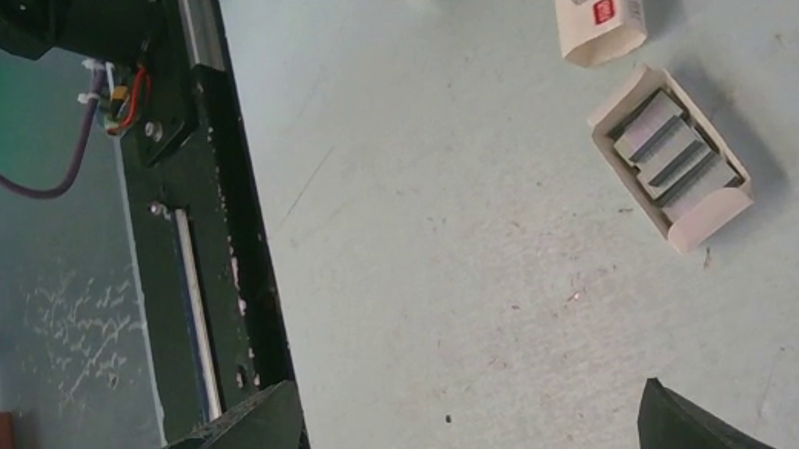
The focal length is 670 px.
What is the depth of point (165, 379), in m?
0.47
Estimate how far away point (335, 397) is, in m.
0.36
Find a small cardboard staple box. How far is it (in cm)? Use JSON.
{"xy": [715, 209], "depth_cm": 21.8}
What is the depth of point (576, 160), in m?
0.27
